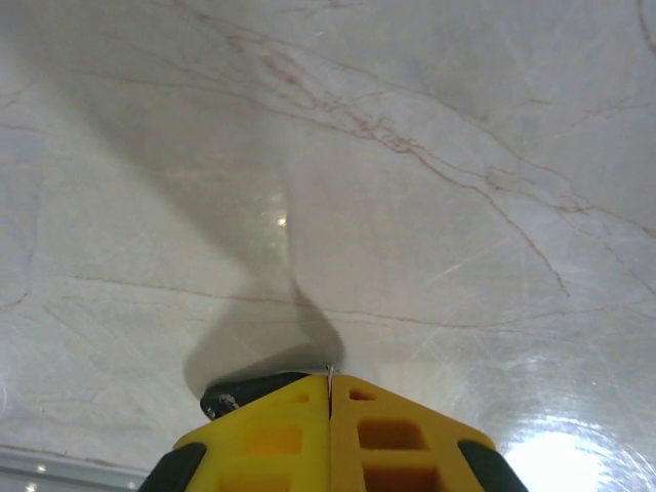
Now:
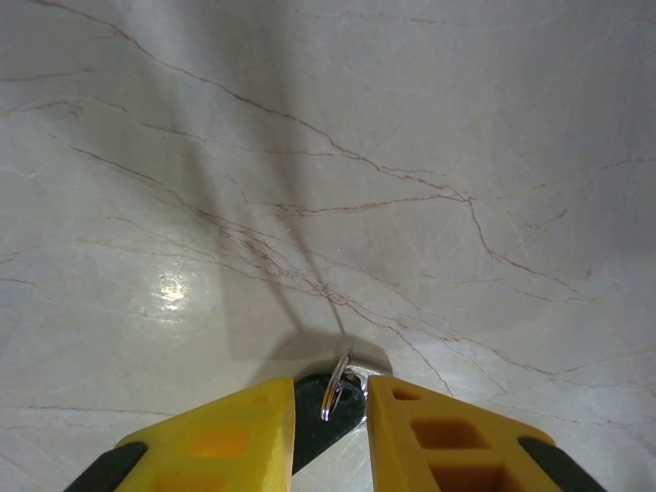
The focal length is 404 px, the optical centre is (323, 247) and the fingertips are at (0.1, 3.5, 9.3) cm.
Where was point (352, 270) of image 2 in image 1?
[415, 95]
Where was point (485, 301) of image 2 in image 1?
[637, 145]
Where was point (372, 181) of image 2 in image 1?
out of view
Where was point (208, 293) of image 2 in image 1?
[226, 138]
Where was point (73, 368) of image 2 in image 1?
[103, 235]
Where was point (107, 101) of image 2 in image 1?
out of view
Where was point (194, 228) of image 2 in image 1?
[194, 40]
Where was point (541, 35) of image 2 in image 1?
out of view
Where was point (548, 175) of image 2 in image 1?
out of view
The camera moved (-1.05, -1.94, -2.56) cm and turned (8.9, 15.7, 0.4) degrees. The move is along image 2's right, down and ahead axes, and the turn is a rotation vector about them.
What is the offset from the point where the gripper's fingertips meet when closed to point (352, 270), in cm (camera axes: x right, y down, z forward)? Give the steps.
Same point in image 1: (415, 95)
Lens distortion: small
Without the rotation = (415, 95) rotated by (-8.9, -15.7, -0.4) degrees = (300, 166)
Shift in y = 166 - 270 = -104 px
Pixels from centre = 166 - 247 = -81 px
Depth = (focal length * move down - pixels from centre * move ahead) / shift = (404 * (-1.94) - (-81) * (-2.56)) / (-104) = (-783.76 - 207.36) / (-104) = -991.12 / (-104) = 9.5 cm
Right of the camera = (x - centre x) * depth / focal length = (352 - 323) * 9.5 / 404 = 0.7 cm
Down from the camera = (y - centre y) * depth / focal length = (270 - 247) * 9.5 / 404 = 0.5 cm
Offset = (right, down, depth) - fingertips = (0.7, 0.5, 9.5) - (0.1, 3.5, 9.3) = (0.6, -3.0, 0.2) cm
Is that point where the fingertips would close? no
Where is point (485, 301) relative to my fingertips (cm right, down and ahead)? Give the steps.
Same point in image 1: (637, 145)
Lens distortion: small
Without the rotation = (637, 145) rotated by (-8.9, -15.7, -0.4) degrees = (482, 218)
Shift in y = 218 - 301 = -83 px
Pixels from centre = 218 - 247 = -29 px
Depth = (focal length * move down - pixels from centre * move ahead) / shift = (404 * (-1.94) - (-29) * (-2.56)) / (-83) = (-783.76 - 74.24) / (-83) = -858 / (-83) = 10.3 cm
Right of the camera = (x - centre x) * depth / focal length = (485 - 323) * 10.3 / 404 = 4.1 cm
Down from the camera = (y - centre y) * depth / focal length = (301 - 247) * 10.3 / 404 = 1.4 cm
Offset = (right, down, depth) - fingertips = (4.1, 1.4, 10.3) - (0.1, 3.5, 9.3) = (4.0, -2.1, 1.0) cm
Is that point where the fingertips would close? no
